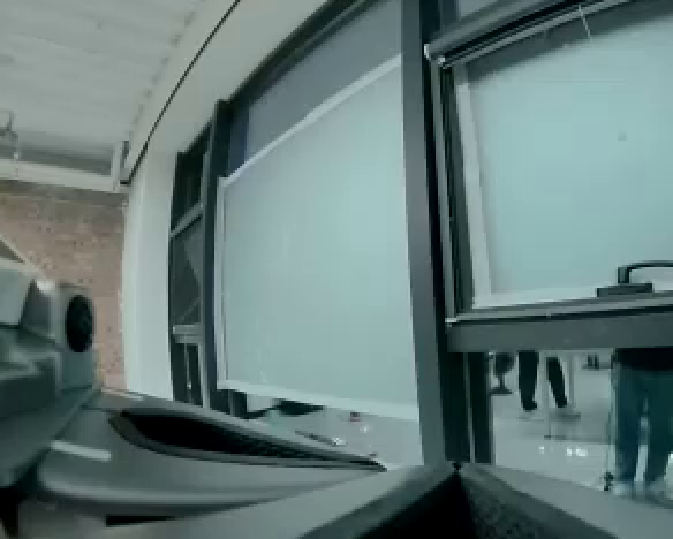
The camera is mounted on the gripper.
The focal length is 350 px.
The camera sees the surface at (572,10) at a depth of 88 cm.
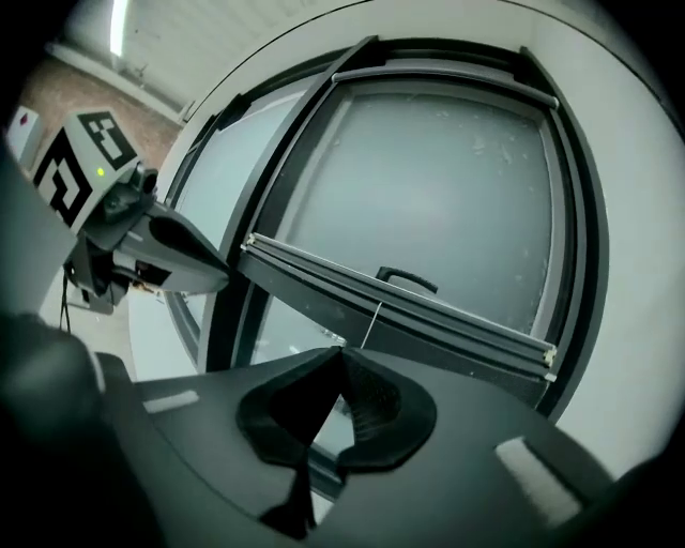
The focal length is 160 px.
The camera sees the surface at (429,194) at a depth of 45 cm.
